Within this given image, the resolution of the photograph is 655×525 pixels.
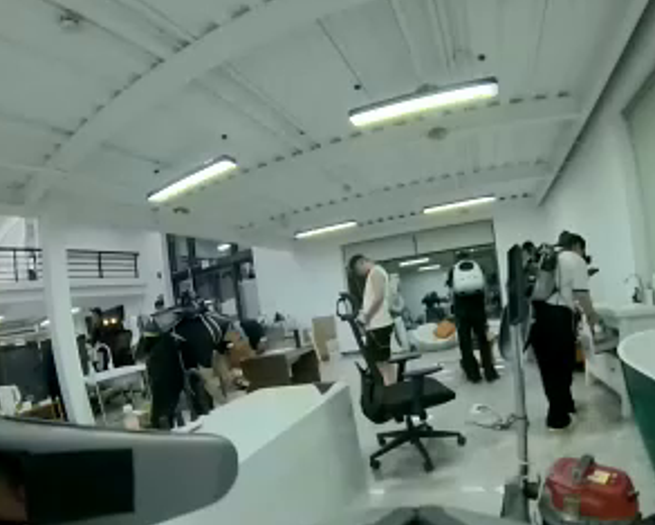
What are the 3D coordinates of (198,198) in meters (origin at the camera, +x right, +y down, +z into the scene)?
(-1.754, -0.885, 4.770)

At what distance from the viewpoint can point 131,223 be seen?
4.653 meters

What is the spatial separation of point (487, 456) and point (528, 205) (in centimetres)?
421.2

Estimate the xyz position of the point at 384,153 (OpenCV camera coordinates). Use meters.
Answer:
(0.665, -1.367, 4.218)

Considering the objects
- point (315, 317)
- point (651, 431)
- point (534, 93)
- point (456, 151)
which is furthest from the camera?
point (315, 317)

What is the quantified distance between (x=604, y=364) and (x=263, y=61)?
3.433 metres

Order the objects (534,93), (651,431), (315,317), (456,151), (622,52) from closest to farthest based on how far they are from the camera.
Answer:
(651,431) → (622,52) → (534,93) → (456,151) → (315,317)

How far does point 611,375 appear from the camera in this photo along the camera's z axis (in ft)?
5.994

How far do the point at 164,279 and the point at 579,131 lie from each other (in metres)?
6.403

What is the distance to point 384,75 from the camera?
8.873 ft

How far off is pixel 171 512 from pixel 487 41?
118.85 inches

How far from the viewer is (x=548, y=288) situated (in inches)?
76.54

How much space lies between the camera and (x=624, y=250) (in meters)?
2.380

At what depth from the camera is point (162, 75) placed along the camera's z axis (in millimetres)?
2295

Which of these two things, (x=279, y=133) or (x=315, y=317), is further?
(x=315, y=317)

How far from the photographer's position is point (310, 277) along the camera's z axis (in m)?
5.346

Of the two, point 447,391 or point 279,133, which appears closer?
point 447,391

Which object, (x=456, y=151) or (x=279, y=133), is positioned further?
(x=456, y=151)

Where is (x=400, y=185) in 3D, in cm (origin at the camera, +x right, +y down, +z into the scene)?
(107.7, -121.3, 519.5)

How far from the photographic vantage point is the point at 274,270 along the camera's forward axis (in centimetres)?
559.4

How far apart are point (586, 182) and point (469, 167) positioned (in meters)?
1.812

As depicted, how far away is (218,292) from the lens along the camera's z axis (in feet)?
18.755

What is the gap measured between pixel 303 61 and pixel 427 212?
3139mm
